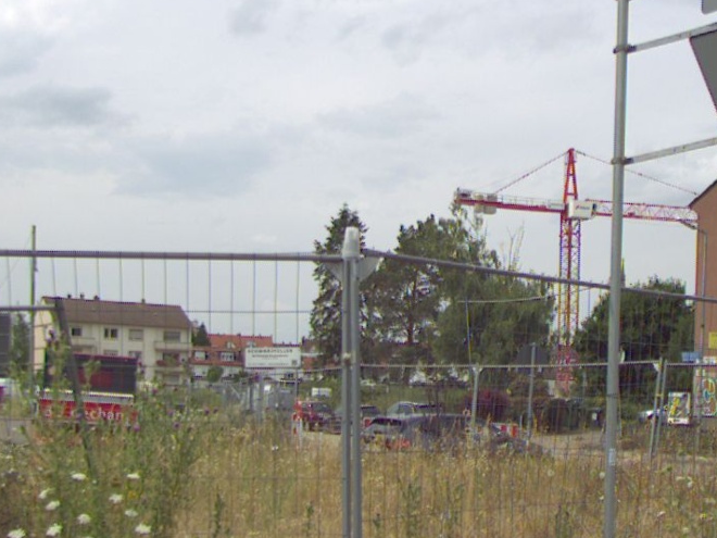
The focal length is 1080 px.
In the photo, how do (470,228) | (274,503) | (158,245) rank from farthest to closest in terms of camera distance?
1. (470,228)
2. (274,503)
3. (158,245)

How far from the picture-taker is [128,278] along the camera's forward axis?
4.96m

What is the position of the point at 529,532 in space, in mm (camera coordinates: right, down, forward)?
(1218, 1796, 7476)

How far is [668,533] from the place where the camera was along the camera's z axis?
6963 mm

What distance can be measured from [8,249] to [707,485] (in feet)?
15.2

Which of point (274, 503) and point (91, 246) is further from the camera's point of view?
point (274, 503)

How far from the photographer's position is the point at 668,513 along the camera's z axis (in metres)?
7.02

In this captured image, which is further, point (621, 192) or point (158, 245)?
point (621, 192)

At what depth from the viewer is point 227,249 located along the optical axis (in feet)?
16.6

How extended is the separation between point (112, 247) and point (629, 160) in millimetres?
2919

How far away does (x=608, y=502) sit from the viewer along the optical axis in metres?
7.24

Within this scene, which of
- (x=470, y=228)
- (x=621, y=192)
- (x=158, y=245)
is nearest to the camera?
(x=158, y=245)

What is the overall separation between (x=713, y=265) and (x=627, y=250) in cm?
3950

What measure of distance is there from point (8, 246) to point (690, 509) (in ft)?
14.6

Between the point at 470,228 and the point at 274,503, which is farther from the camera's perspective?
the point at 470,228

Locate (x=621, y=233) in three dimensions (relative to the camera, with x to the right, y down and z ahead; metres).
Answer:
(1.49, -0.19, 6.09)

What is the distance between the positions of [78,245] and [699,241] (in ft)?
137

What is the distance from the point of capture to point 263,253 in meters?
5.01

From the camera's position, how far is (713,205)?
43.8m

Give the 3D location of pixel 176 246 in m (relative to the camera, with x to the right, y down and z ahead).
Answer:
(-0.82, -0.09, 4.99)

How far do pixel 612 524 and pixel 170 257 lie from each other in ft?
10.9

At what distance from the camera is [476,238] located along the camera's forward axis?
218 feet

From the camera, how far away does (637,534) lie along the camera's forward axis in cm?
689
